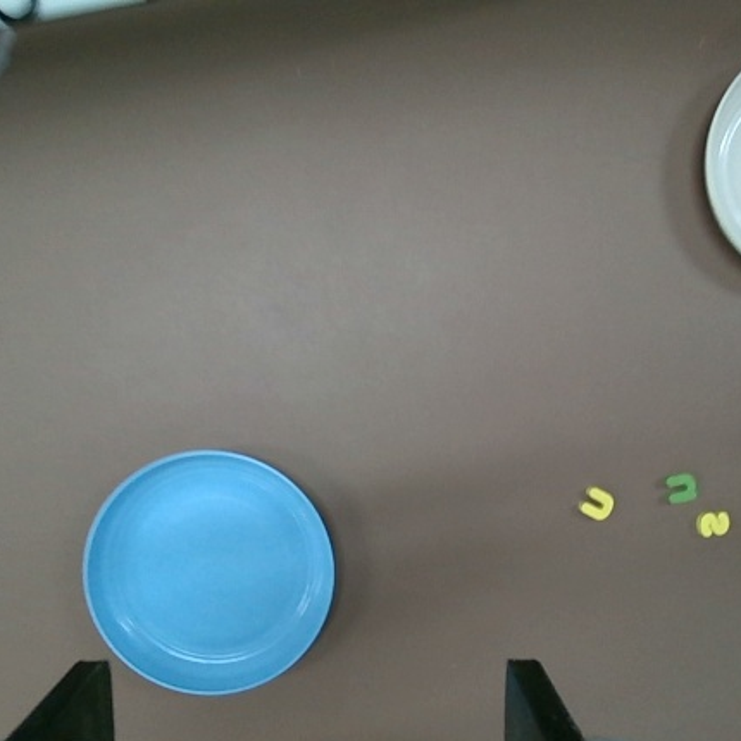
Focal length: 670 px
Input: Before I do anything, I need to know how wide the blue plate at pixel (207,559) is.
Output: 7.8 in
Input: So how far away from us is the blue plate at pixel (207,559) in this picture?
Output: 21.5 in
